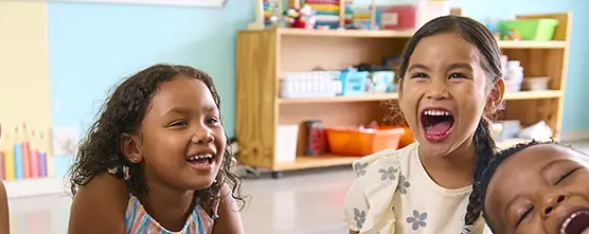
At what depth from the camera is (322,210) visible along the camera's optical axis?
258cm

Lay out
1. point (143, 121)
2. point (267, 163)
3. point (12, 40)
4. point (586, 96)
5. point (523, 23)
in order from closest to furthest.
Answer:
point (143, 121) < point (12, 40) < point (267, 163) < point (523, 23) < point (586, 96)

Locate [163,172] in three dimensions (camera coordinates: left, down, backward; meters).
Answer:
(0.23, 0.10, -1.14)

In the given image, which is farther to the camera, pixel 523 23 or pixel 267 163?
pixel 523 23

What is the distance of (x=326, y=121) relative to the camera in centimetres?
374

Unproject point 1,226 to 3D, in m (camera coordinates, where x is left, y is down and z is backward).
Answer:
(0.45, 0.17, -0.99)

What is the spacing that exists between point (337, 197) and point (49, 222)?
1181mm

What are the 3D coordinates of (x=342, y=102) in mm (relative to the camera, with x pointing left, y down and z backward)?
(-253, -79, -3763)

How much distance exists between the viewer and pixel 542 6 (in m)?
4.81

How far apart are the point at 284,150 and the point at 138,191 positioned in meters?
2.17

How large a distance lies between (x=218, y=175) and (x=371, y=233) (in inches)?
11.9

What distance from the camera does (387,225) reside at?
1231mm

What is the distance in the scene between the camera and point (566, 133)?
197 inches

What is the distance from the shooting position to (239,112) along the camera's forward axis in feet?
11.1

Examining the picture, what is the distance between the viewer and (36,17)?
8.85 feet

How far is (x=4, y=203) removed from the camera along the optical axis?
3.33 ft

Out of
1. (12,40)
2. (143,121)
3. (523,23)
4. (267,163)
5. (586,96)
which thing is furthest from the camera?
(586,96)

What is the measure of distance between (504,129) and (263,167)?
66.2 inches

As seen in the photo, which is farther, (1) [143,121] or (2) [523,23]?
(2) [523,23]

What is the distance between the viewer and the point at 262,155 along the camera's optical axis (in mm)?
3270

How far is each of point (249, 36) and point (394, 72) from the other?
0.88 metres

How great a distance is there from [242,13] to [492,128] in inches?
86.2

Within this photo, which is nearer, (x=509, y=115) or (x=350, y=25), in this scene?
(x=350, y=25)
